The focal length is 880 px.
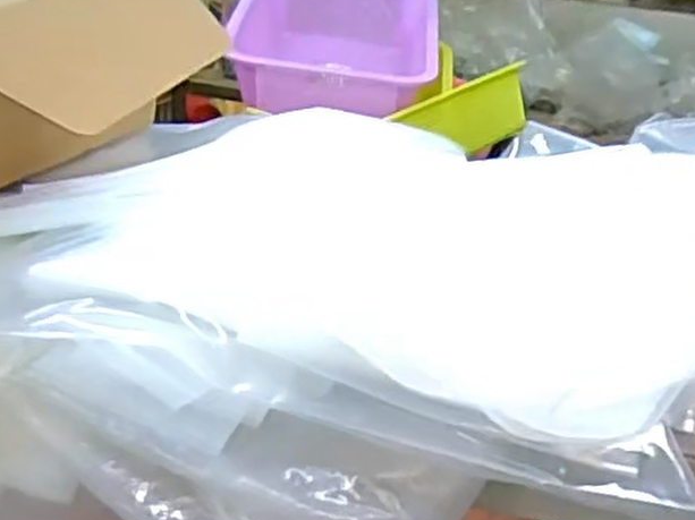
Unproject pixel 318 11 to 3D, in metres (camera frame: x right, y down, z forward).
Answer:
(-0.037, -0.311, 1.099)

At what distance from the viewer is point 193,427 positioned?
325 mm

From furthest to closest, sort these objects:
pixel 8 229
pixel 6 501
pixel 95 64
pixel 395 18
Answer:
pixel 395 18 > pixel 95 64 > pixel 8 229 > pixel 6 501

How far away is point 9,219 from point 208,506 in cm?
18.9

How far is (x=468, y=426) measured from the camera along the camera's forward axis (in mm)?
310

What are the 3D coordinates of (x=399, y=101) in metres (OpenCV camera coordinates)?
(0.054, -0.163, 0.900)

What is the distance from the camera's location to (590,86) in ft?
6.334

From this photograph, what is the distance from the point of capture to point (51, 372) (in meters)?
0.339

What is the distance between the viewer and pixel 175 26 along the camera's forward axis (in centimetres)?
54.8

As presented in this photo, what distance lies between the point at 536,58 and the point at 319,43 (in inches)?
46.93

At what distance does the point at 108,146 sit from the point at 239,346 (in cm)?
31.7

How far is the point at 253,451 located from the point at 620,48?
1.850 meters

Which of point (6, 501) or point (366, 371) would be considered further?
point (6, 501)

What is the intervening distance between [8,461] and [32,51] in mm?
208

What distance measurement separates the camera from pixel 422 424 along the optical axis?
31.3cm

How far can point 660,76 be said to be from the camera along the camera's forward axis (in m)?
1.956

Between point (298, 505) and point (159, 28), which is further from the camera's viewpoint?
point (159, 28)

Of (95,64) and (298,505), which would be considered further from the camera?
(95,64)

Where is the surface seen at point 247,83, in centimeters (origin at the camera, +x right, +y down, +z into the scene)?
(-10.2, -18.1, 89.8)

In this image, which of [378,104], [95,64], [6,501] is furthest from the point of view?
[378,104]

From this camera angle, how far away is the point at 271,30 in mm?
1065

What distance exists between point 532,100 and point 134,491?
196.6 centimetres

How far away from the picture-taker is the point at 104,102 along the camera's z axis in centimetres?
44.9
